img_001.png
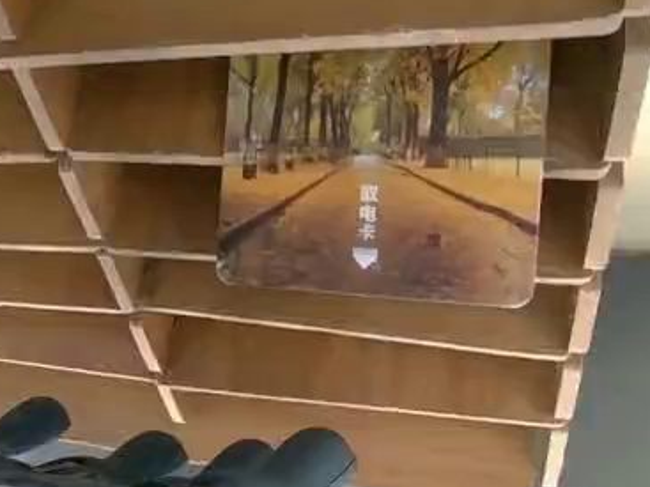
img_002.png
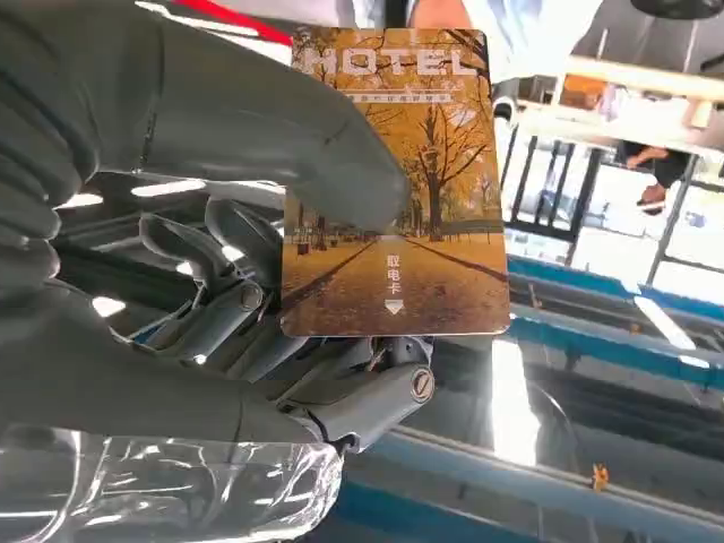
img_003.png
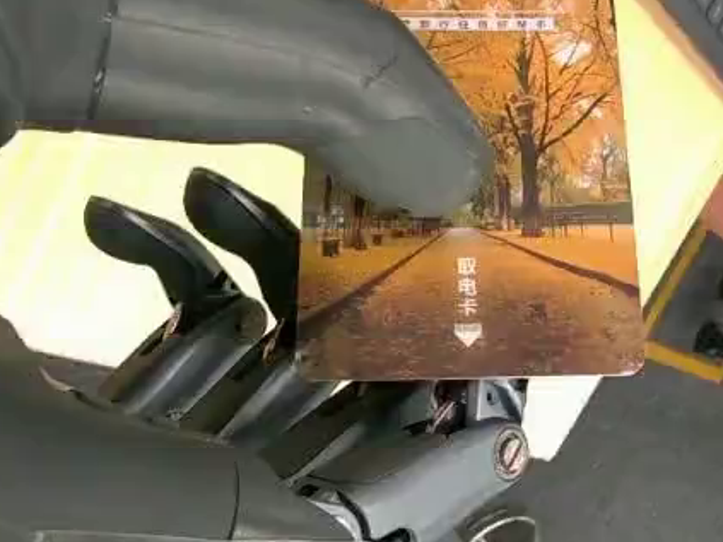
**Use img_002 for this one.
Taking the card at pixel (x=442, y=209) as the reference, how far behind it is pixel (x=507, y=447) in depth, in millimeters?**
About 2196 mm.

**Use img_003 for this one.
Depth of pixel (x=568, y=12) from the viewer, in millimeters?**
The depth is 127 mm.

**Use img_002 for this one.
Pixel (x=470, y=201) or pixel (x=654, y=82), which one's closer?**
It's pixel (x=470, y=201).

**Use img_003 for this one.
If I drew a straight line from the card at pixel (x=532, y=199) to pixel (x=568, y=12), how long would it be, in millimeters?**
The distance is about 35 mm.

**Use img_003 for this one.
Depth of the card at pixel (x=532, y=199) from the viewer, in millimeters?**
The depth is 120 mm.

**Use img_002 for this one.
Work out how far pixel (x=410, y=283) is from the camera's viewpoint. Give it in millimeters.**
The camera is 115 mm from pixel (x=410, y=283).

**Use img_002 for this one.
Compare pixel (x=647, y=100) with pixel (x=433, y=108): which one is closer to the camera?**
Pixel (x=433, y=108) is closer.

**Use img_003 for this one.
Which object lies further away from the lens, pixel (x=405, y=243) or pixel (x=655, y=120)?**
The more distant is pixel (x=655, y=120).

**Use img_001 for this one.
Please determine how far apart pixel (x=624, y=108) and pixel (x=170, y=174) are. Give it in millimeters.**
About 91 mm, straight-line.

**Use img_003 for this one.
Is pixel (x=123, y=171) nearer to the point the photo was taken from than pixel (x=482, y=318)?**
no

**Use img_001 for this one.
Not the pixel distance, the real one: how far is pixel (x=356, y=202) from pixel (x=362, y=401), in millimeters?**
Close to 75 mm.

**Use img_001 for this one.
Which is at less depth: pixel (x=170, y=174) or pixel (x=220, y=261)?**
Pixel (x=220, y=261) sits closer.

